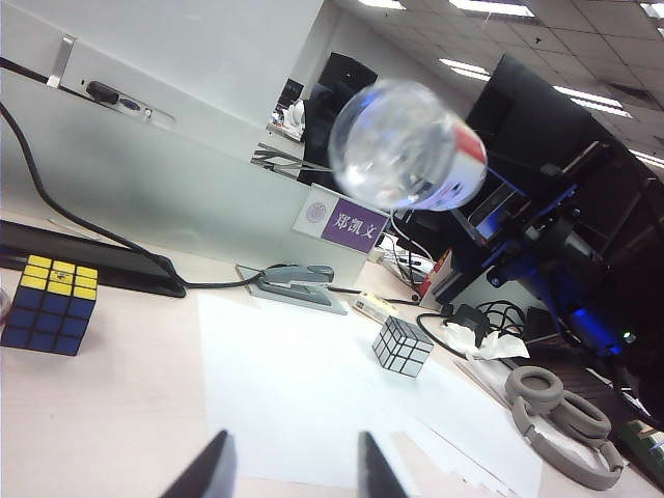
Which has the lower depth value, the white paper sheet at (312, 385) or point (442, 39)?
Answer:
The white paper sheet at (312, 385)
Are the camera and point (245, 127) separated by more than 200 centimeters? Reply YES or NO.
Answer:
NO
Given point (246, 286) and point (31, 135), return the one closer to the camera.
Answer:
Point (31, 135)
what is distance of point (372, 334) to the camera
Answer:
77.4 centimeters
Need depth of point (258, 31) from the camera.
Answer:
76.0 centimeters
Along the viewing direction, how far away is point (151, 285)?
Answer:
57.4 centimeters
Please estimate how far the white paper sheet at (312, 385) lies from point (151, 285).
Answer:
22.9 centimeters
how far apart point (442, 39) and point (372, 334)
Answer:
663.1 centimeters
